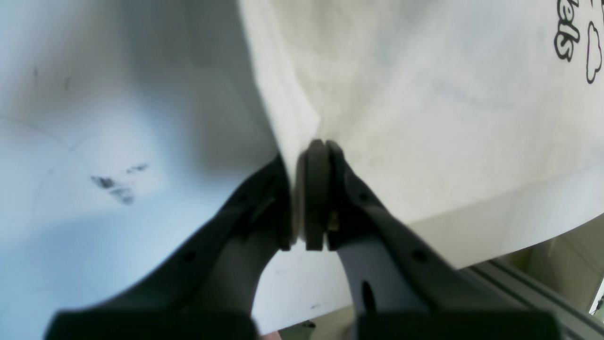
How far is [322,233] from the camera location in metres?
0.10

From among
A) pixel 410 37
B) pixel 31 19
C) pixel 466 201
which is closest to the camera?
pixel 31 19

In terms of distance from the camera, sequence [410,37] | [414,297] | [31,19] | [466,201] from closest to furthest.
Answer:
[414,297] < [31,19] < [410,37] < [466,201]

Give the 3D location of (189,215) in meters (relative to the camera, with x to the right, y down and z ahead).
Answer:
(-0.050, 0.018, 0.109)

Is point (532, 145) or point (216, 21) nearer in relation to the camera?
point (216, 21)

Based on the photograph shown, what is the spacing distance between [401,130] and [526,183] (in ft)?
0.38

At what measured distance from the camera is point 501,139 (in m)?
0.16

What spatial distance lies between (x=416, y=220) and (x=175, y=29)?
0.15m

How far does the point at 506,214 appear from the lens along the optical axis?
0.18m

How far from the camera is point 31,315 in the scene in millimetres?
103

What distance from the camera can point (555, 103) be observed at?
162mm

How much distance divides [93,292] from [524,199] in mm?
260

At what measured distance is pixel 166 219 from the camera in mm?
107

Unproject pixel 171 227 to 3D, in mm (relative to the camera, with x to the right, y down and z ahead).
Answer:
(-57, 23, 108)

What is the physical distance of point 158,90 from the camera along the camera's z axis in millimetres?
92

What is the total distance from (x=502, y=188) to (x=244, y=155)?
171 mm

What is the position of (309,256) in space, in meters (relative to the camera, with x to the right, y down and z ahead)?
(0.001, 0.044, 0.135)

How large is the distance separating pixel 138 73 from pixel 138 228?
6.0 centimetres

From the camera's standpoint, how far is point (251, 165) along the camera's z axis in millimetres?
110

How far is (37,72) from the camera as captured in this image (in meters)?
0.08

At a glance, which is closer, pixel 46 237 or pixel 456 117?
pixel 46 237

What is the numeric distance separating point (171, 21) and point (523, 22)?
0.17 m

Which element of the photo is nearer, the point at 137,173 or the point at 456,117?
the point at 137,173
